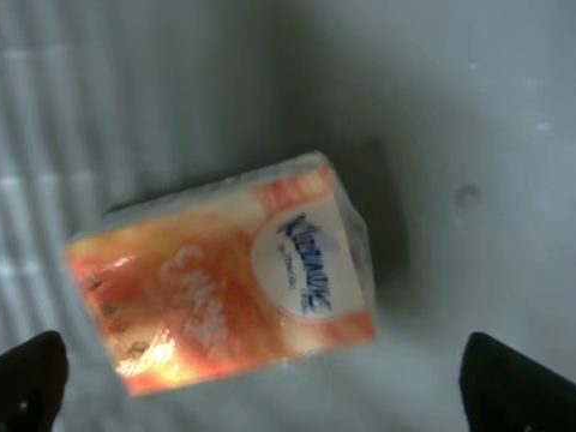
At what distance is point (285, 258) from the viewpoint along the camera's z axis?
0.099 m

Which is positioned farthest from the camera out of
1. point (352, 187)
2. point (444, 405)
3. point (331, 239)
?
point (444, 405)

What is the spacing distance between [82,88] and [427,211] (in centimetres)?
10.9

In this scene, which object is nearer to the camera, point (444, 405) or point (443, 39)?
point (443, 39)

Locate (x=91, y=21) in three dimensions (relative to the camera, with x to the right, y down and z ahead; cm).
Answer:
(-5.5, -5.5, 10.5)

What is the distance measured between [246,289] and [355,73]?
0.217ft

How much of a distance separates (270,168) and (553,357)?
0.371ft

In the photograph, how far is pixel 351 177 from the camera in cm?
11.8

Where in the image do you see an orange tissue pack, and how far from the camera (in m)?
[227,282], 0.101 m

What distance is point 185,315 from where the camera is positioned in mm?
104

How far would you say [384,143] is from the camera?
0.115 meters

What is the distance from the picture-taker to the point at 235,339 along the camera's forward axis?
0.345 feet

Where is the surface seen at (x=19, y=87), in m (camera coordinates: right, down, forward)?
(-0.080, -0.038, 0.110)

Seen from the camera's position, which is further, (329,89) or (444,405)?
(444,405)

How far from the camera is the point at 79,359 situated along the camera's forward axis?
0.137 metres

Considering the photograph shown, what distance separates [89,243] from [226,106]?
54 millimetres

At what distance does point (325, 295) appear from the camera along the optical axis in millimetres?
102

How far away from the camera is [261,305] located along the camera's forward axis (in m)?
0.103
